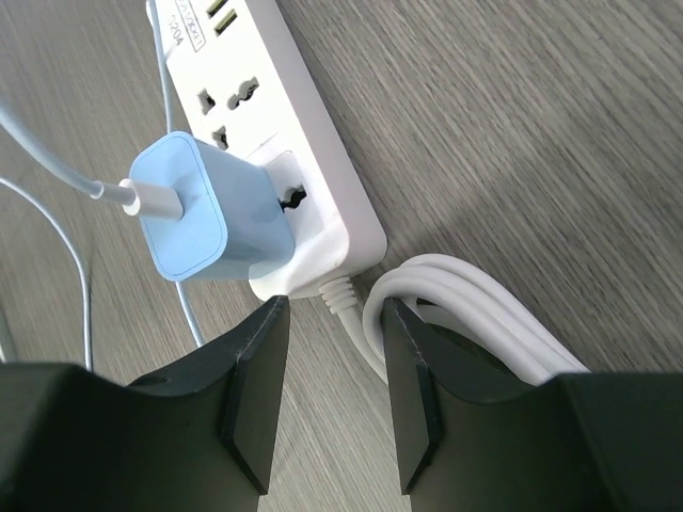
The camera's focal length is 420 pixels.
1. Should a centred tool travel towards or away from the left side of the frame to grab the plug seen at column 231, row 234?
towards
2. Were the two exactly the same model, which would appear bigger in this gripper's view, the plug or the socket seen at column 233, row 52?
the plug
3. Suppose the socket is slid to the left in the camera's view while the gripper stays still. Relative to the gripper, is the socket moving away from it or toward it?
away from it
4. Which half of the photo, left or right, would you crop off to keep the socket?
right
